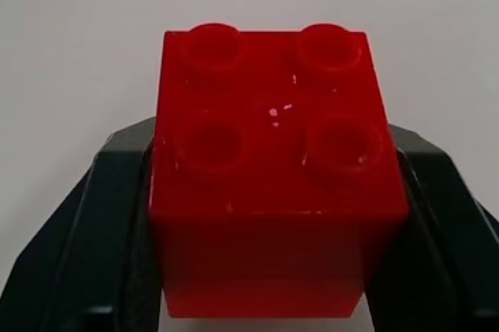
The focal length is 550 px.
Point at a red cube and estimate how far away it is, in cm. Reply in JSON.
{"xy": [272, 168], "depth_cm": 6.9}
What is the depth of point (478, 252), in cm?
6.0
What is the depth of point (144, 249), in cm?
6.4
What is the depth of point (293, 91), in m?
0.077
